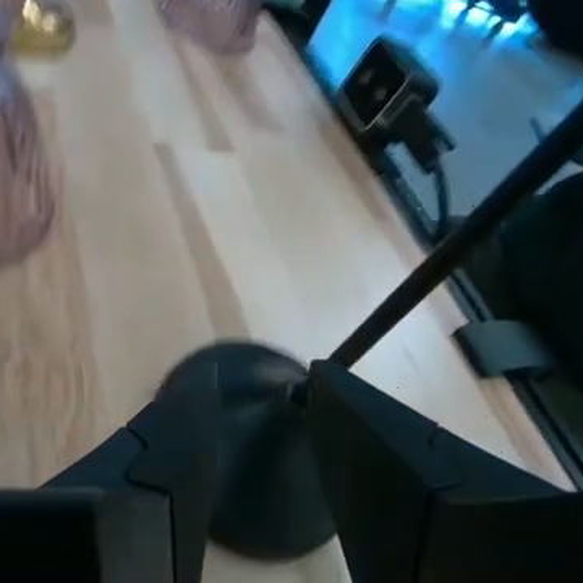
The dusty-pink ribbed holder seen at (217, 23): offset from the fingertips, in the hand frame (cm)? Digits only. Use signs: + is right and up and forward.
(-1.2, +10.7, +28.4)
